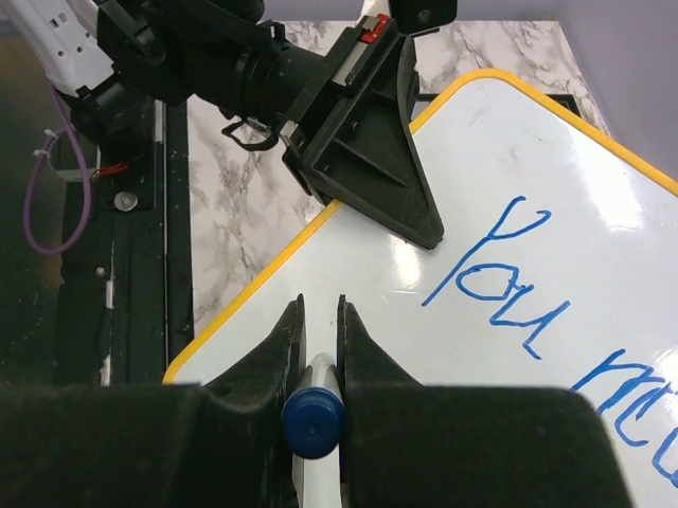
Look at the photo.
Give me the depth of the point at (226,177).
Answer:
599 mm.
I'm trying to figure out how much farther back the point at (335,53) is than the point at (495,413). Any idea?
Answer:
192 mm.
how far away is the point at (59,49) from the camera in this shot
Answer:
410 mm.
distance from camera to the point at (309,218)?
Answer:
591 mm.
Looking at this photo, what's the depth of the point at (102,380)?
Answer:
482 mm.
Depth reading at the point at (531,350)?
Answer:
201 mm.
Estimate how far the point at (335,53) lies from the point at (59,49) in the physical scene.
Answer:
345 mm.
